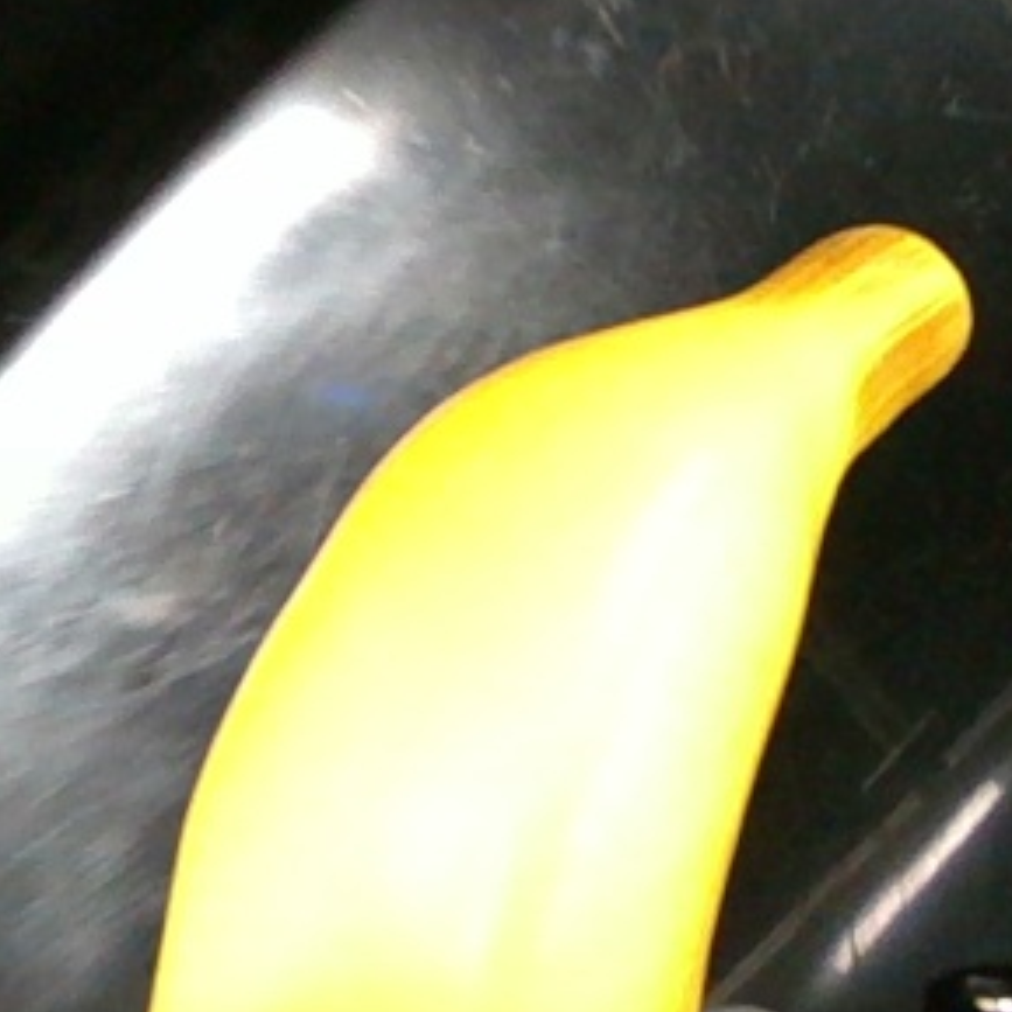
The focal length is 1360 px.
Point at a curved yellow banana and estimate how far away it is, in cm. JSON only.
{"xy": [474, 789], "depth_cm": 10.4}
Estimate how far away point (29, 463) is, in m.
0.202
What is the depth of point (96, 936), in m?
0.207
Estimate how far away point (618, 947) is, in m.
0.102
